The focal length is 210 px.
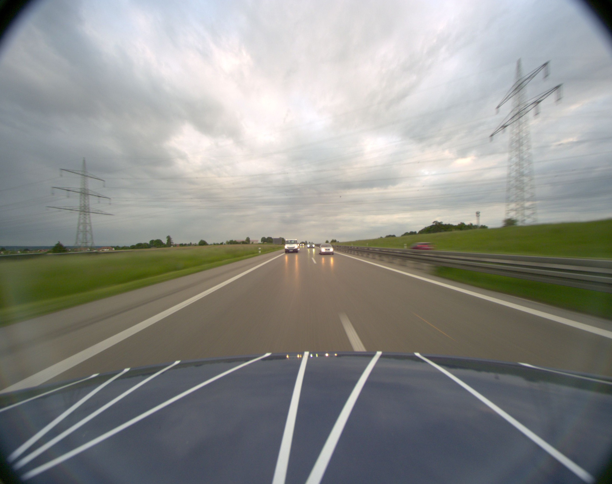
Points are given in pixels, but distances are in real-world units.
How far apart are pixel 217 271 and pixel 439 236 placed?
4906 cm

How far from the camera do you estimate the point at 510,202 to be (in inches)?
2169

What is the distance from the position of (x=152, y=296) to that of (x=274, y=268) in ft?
24.5

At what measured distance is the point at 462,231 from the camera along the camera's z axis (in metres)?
45.0

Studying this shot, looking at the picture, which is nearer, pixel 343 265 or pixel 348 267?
pixel 348 267

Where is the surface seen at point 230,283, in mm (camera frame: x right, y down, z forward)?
(-3298, 1663, 9264)

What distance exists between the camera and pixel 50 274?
26.7ft

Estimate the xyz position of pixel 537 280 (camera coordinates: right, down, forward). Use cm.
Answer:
(604, 95, 565)

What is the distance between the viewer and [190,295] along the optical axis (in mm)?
7282

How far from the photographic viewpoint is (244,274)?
38.1 feet

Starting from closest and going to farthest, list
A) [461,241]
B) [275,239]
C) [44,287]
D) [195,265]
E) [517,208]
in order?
[44,287] → [195,265] → [461,241] → [517,208] → [275,239]

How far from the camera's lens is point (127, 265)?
40.7 ft

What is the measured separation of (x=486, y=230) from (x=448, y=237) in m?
6.03

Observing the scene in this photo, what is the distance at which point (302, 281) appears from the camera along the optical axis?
9.04 m

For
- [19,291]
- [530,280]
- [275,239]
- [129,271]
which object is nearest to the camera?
[530,280]

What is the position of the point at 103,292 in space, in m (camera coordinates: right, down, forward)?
(-7.98, 1.89, 8.43)

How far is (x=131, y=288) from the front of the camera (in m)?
8.31

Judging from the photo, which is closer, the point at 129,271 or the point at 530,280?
the point at 530,280

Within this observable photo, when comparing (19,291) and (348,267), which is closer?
(19,291)

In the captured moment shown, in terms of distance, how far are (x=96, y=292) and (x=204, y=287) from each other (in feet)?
13.7

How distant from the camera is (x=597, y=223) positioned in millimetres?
24713

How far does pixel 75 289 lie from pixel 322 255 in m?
20.0

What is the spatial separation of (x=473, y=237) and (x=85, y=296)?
46727 mm
